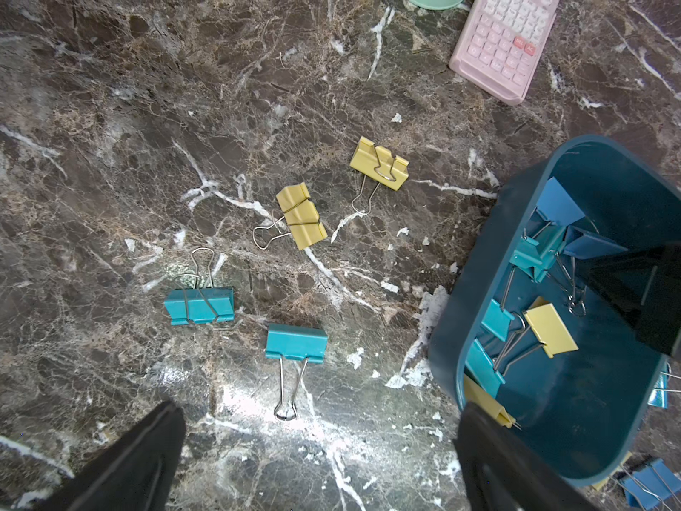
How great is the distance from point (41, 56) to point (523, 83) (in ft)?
1.39

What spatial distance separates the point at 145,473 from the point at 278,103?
0.844 ft

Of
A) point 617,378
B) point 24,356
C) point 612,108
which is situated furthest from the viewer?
point 612,108

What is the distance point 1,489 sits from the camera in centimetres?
20.0

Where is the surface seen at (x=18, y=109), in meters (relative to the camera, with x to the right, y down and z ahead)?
(-0.257, -0.109, 0.207)

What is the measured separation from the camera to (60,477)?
0.687ft

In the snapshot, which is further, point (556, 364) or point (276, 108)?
point (556, 364)

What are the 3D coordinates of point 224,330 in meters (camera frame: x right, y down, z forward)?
(-0.101, 0.061, 0.239)

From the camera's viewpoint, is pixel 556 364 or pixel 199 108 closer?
pixel 199 108

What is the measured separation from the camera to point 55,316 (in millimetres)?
210

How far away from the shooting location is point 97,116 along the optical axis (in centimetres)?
22.0

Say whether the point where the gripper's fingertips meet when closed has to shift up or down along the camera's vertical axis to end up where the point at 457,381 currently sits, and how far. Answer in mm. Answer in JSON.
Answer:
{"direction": "down", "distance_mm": 39}

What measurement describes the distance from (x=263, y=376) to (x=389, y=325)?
0.12m

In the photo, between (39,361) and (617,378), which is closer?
(39,361)

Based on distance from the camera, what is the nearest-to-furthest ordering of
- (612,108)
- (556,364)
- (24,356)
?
(24,356)
(556,364)
(612,108)

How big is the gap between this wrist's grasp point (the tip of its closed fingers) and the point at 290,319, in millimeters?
162

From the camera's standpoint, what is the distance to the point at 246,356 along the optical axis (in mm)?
243

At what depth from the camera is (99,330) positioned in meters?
0.22

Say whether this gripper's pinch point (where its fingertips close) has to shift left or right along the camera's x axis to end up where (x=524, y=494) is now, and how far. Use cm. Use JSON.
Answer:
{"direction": "right", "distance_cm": 5.1}

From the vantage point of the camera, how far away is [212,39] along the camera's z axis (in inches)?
9.49

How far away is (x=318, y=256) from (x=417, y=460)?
20.4cm

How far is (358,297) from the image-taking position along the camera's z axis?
0.874 ft

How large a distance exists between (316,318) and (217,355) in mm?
90

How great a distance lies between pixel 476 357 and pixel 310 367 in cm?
15.2

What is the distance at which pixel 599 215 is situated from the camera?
1.012ft

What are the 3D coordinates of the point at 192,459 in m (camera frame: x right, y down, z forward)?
(-0.126, 0.161, 0.232)

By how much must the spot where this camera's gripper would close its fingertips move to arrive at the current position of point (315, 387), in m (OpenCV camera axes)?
(-0.016, 0.060, 0.161)
